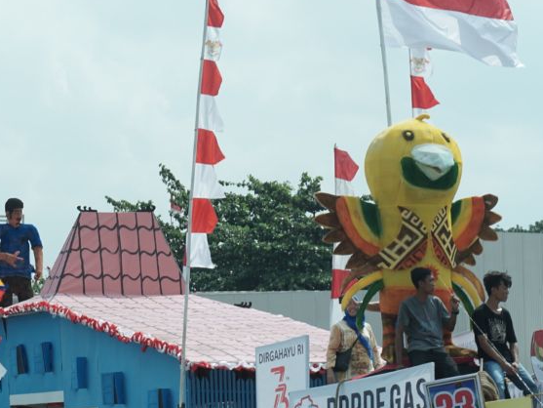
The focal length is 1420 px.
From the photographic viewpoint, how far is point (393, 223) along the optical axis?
47.1 feet

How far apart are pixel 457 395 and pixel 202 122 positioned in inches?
179

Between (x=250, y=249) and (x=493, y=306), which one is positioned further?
(x=250, y=249)

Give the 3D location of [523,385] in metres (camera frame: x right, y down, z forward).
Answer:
(2.38, 1.71, 13.23)

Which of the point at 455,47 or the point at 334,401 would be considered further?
the point at 455,47

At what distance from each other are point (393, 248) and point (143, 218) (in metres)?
6.83

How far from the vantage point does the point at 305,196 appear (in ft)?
156

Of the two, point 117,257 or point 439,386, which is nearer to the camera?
point 439,386

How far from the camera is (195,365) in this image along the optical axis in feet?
50.2

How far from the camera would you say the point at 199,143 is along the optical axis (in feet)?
48.5

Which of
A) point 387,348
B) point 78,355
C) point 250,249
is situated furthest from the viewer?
point 250,249

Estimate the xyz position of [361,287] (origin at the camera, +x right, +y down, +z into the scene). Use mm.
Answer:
(907, 843, 14289)

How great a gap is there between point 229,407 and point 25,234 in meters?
4.80

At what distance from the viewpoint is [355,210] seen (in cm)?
1439

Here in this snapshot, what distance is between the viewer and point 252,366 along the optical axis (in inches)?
610

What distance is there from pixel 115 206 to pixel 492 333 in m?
35.1

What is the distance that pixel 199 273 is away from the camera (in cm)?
4735

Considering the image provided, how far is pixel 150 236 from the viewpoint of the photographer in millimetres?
20172

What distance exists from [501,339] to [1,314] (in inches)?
298

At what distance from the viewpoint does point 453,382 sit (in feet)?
38.7

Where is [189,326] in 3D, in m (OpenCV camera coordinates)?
(-0.99, 1.48, 17.16)

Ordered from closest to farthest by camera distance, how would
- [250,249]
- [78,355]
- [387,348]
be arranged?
1. [387,348]
2. [78,355]
3. [250,249]

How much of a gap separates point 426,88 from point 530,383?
4656mm
